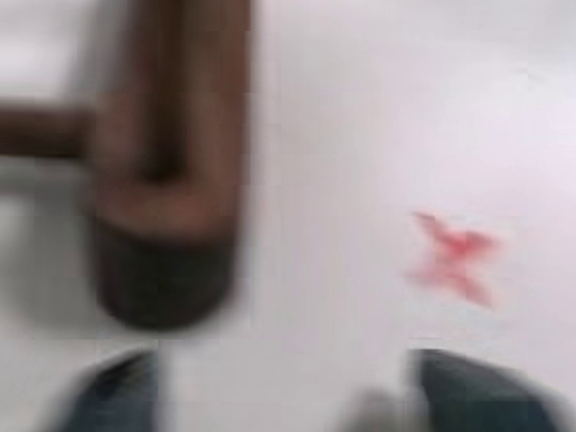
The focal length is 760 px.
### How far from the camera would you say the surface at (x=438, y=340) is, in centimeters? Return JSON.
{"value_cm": 11.7}

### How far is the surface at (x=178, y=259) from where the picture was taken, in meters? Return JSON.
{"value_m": 0.102}

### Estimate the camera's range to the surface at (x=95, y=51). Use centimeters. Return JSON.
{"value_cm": 16.2}

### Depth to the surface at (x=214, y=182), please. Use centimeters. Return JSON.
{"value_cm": 10.7}

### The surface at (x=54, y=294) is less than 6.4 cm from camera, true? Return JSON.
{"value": false}

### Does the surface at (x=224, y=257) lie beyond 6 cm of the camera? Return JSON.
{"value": true}

